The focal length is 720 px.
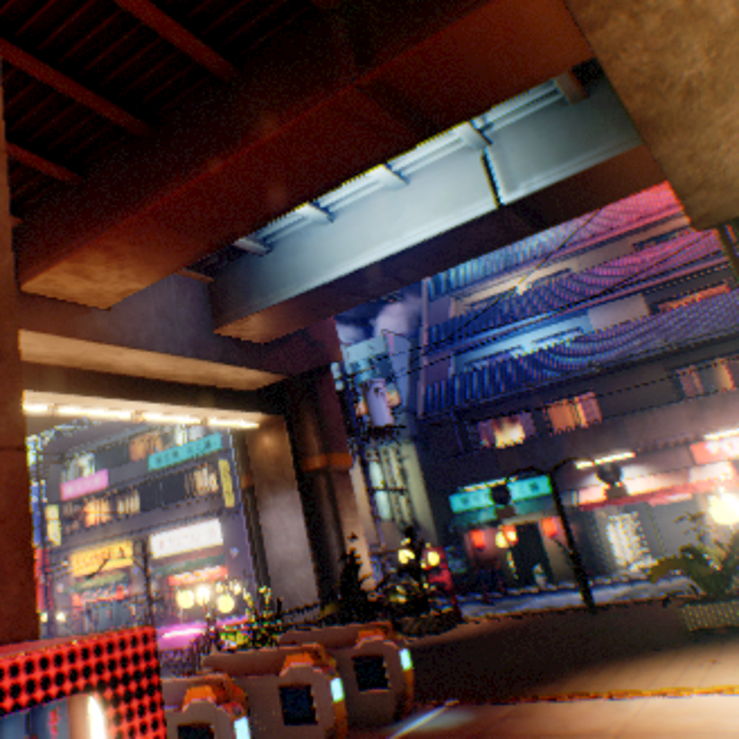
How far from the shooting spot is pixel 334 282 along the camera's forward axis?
15636 millimetres

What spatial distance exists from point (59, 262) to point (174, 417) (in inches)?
274

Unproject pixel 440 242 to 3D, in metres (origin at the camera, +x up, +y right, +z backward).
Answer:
(2.61, 1.31, -14.82)

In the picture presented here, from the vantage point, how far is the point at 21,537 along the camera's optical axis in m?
2.85

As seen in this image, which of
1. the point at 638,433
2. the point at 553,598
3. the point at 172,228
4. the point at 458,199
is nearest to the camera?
the point at 172,228

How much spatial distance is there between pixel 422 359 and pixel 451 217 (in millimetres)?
20890

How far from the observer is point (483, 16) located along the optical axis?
844cm

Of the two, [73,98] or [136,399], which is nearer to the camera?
[73,98]

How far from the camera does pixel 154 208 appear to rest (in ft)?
34.9

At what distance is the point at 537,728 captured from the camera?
8.80 meters

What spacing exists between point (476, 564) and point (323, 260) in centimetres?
2021

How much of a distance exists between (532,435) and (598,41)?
2347 cm

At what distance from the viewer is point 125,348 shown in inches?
554

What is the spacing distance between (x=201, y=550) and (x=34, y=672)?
40013 mm

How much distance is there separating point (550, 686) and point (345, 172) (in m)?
7.89

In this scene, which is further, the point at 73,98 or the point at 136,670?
the point at 73,98

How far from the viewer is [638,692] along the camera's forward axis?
9750 mm

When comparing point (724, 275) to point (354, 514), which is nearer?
point (354, 514)

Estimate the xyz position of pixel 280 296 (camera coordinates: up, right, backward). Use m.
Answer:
(1.68, -2.08, -16.02)

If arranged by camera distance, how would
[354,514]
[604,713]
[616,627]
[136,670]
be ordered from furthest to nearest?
[354,514], [616,627], [604,713], [136,670]

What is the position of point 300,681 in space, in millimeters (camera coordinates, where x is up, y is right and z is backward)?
(-3605, -878, -8699)

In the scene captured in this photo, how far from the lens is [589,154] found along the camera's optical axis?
13.2 metres

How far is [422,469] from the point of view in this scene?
118 feet
